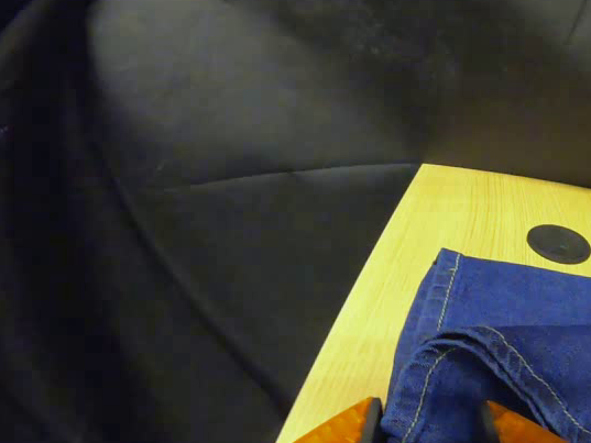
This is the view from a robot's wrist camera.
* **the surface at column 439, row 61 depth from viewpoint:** 0.291 m
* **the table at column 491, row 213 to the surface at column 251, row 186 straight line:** 0.263 m
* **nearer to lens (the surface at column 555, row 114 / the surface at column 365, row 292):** the surface at column 365, row 292
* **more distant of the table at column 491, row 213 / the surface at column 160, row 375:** the surface at column 160, row 375
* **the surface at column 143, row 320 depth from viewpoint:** 0.487 m
